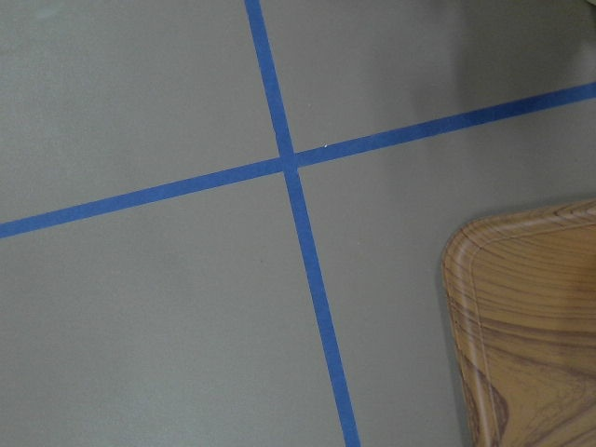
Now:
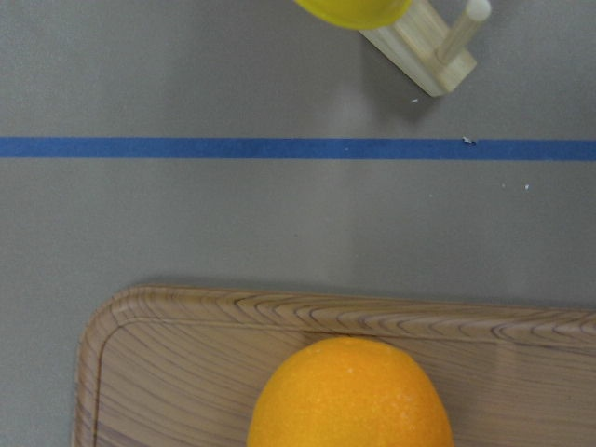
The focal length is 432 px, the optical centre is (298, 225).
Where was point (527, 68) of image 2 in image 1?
out of view
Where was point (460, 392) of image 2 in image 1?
out of view
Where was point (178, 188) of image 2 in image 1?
[481, 146]
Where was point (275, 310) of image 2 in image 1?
[586, 212]
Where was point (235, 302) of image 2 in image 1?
[555, 213]
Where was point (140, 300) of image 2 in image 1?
[488, 227]
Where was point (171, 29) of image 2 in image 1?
[449, 34]
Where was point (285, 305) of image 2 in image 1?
[591, 207]
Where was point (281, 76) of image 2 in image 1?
[538, 48]
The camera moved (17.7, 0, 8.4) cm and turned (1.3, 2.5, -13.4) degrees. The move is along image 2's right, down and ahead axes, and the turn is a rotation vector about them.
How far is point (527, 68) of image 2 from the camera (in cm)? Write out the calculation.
Match in image 1: out of view, so can't triangulate
Depth ≈ 20.9 cm
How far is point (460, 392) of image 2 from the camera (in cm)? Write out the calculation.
Match in image 1: out of view, so can't triangulate
Depth ≈ 19.3 cm
